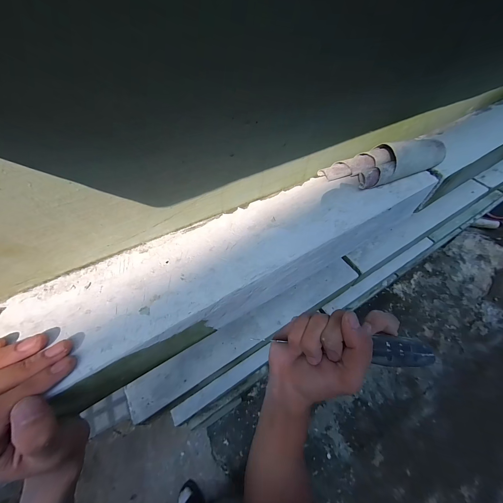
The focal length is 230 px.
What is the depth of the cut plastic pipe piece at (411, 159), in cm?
31.3
